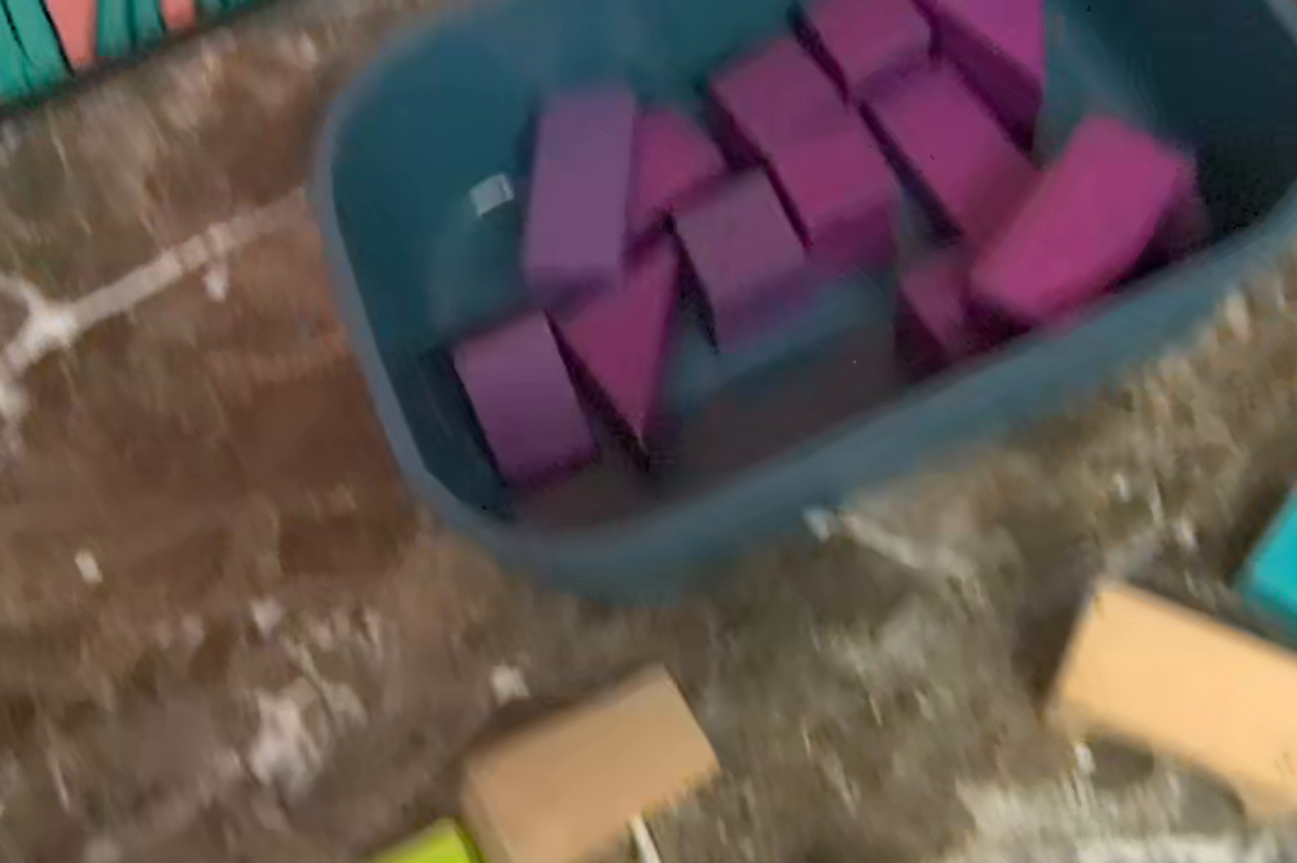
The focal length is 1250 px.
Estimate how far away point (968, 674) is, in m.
0.324
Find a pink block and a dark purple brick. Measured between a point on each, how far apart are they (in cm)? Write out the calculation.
Pink block: pixel (832, 172), depth ≈ 35.0 cm
Dark purple brick: pixel (510, 365), depth ≈ 34.7 cm
Gap in the image plane ≈ 10.3 cm
Depth gap = 35.0 - 34.7 = 0.3 cm
Distance = √(gap in the image plane² + depth gap²) = √(10.3² + 0.3²) = 10.3 cm
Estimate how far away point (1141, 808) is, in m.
0.306
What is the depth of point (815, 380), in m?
0.359
